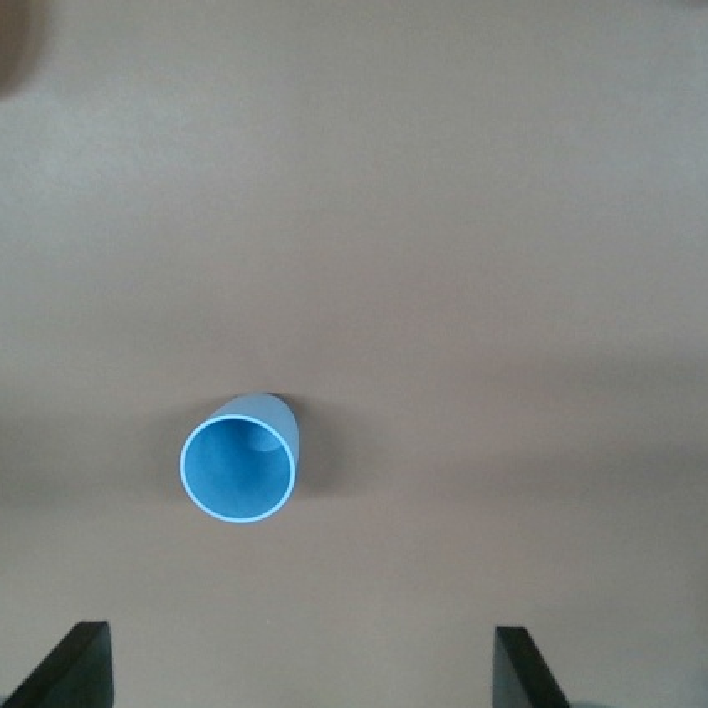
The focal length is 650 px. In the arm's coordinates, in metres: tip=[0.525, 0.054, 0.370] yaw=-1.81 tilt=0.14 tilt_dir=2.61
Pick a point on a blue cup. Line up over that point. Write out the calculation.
Blue cup: pixel (240, 457)
Where the gripper would land: (351, 367)
Gap right in the image ≈ -0.088 m
Gap up in the image ≈ -0.068 m
Image right, in the arm's axes = (cos(yaw), sin(yaw)) = (cos(-1.81), sin(-1.81)) = (-0.237, -0.972)
Image up, in the arm's axes = (-sin(yaw), cos(yaw)) = (0.972, -0.237)
Move = gap right · image right + gap up · image up = -0.088 · (-0.237, -0.972) + (-0.068) · (0.972, -0.237) = (-0.045, 0.102) m
New position = tip + move = (0.525, 0.054) + (-0.045, 0.102) = (0.480, 0.156) m
Length of the move = √((-0.045)² + 0.102²) = 0.111 m
Lined up before the move (within 0.02 m)? 0.111 ≥ 0.02, so no
